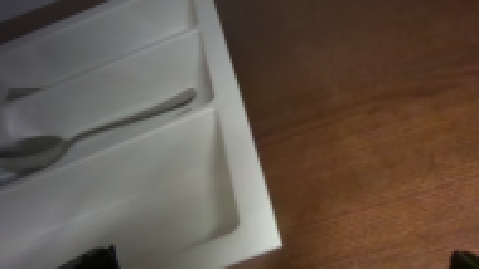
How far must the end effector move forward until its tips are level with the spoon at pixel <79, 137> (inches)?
8.7in
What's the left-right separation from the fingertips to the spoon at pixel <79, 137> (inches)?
7.4in to the left
